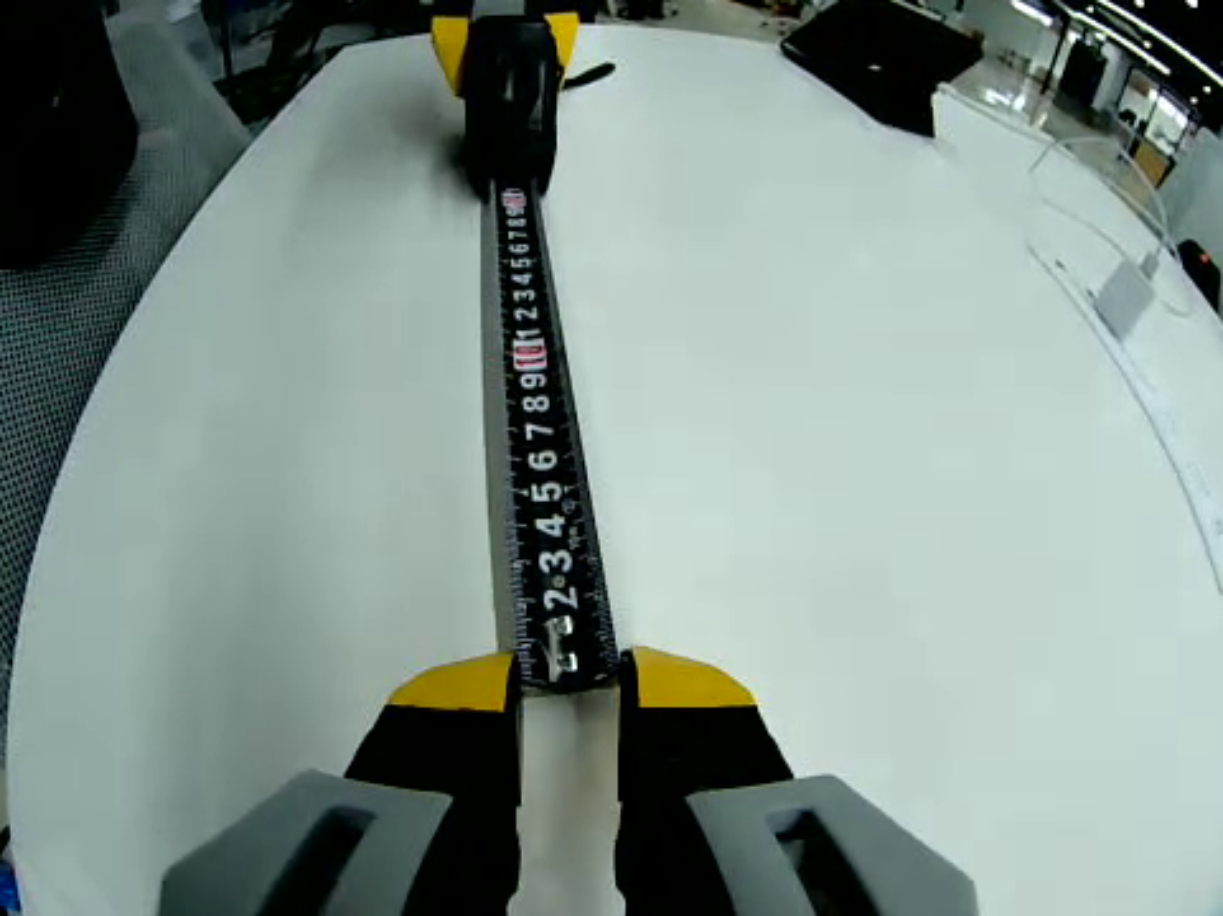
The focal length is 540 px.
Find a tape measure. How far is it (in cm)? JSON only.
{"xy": [547, 543], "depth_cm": 13.3}
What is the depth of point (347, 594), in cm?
13.2
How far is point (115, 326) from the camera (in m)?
0.220
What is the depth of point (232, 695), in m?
0.108
